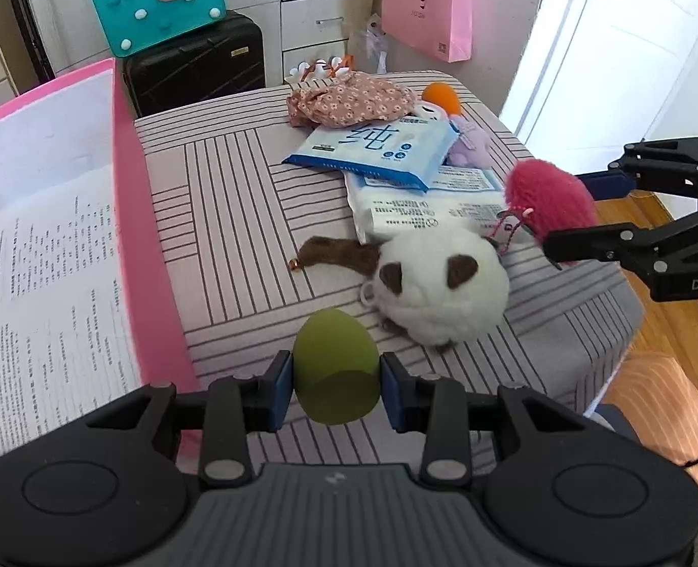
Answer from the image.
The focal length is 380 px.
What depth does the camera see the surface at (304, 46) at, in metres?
1.076

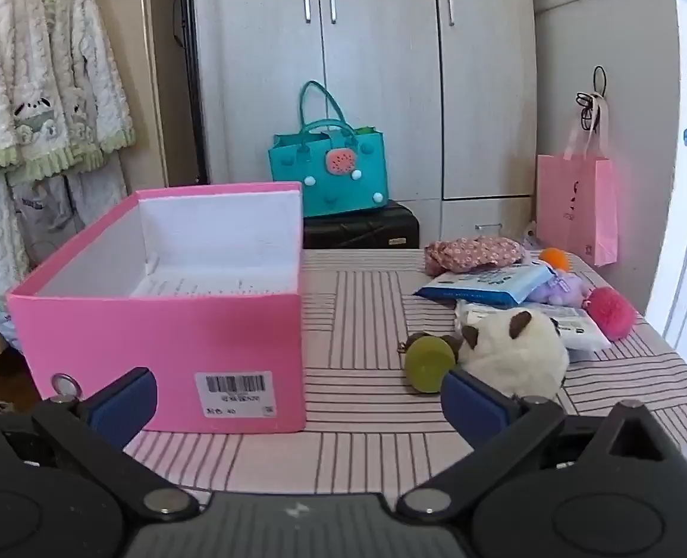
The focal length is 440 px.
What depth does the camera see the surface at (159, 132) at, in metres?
1.235

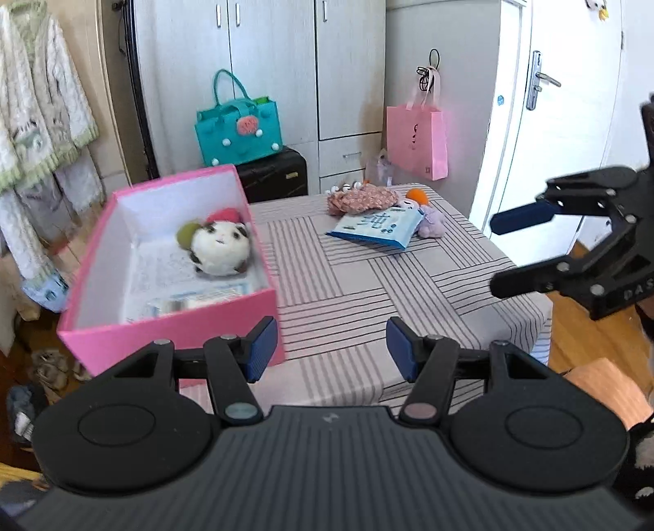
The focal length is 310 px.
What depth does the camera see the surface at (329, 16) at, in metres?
0.968

